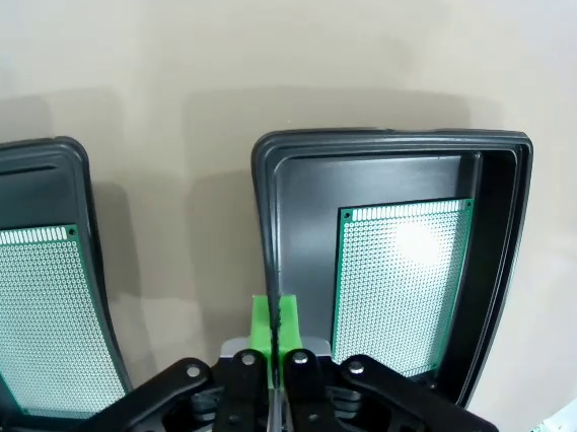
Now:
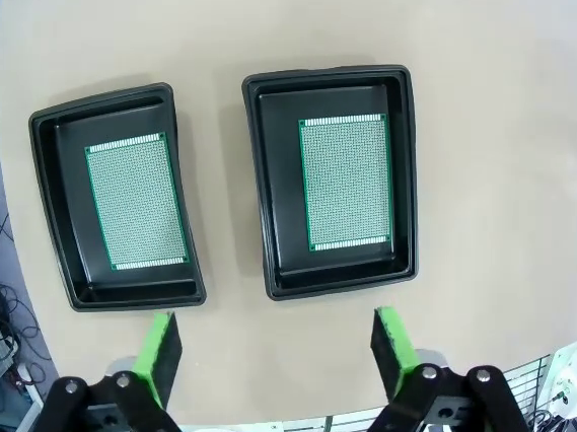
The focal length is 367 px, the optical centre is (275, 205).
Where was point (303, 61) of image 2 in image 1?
[362, 95]
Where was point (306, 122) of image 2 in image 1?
[355, 213]
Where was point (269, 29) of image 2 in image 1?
[304, 23]
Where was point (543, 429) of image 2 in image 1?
out of view
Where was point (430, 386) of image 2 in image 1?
on the gripper
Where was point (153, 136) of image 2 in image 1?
[56, 231]
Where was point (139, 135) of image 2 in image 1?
[32, 226]
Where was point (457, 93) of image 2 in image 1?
[551, 165]
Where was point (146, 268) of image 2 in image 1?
[75, 419]
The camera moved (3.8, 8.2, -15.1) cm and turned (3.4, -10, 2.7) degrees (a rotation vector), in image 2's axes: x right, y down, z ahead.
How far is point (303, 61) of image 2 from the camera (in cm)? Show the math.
Same point in image 1: (362, 95)
Lens distortion: too large to triangulate
Depth by eye ≈ 29.8 cm
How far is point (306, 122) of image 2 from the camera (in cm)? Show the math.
Same point in image 1: (355, 213)
Lens distortion: small
Corrected for the turn = (355, 213) rotated by (-3.4, 10, -2.7) degrees = (427, 230)
Shift in x = 427 - 306 = 121 px
Pixels from centre = 427 - 275 = 152 px
Depth = (focal length · move right - pixels from centre · move ahead) / shift = (367 · 3.8 - 152 · (-15.1)) / 121 = (1394.6 - (-2295.2)) / 121 = 3689.8 / 121 = 30.5 cm
